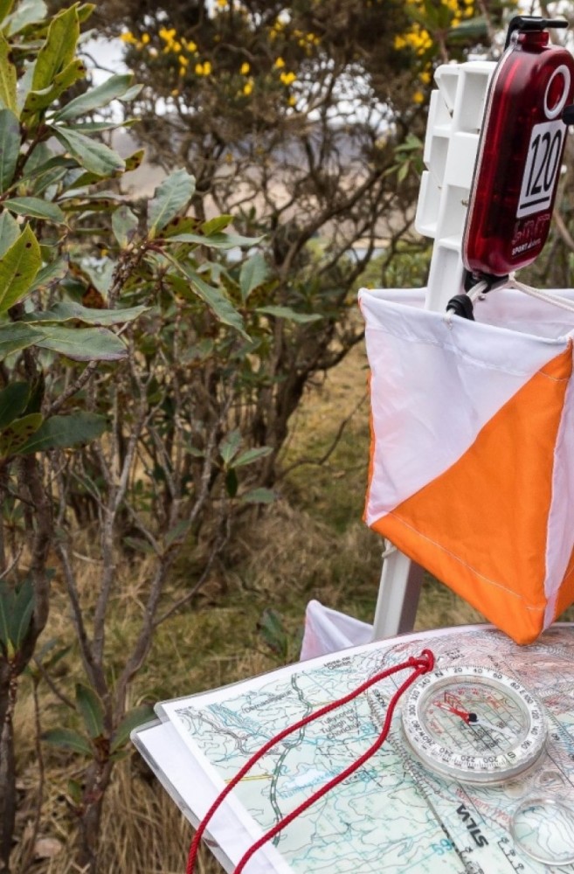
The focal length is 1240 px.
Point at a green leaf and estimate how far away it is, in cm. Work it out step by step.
Position in the image: (86, 315)
Opposite edges: (26, 315), (146, 311)
Apparent size = √((146 − 26)² + (315 − 311)²) = 120 px
Actual size ≈ 8.4 cm
Distance = focal length × actual size ÷ apparent size = 1240 × 8.4 ÷ 120 = 86.8 cm
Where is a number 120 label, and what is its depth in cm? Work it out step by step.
Position in the image: (542, 167)
Opposite edges: (529, 215), (556, 119)
Apparent size = √((556 − 529)² + (215 − 119)²) = 100 px
Actual size ≈ 6.4 cm
Distance = focal length × actual size ÷ apparent size = 1240 × 6.4 ÷ 100 = 79.4 cm
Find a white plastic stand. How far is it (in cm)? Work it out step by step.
Position in the image: (443, 271)
Opposite edges: (390, 634), (469, 61)
Apparent size = √((469 − 390)² + (634 − 61)²) = 578 px
Actual size ≈ 39.7 cm
Distance = focal length × actual size ÷ apparent size = 1240 × 39.7 ÷ 578 = 85.2 cm
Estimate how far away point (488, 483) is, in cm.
82.0
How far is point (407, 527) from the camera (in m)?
0.890
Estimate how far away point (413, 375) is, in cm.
84.9
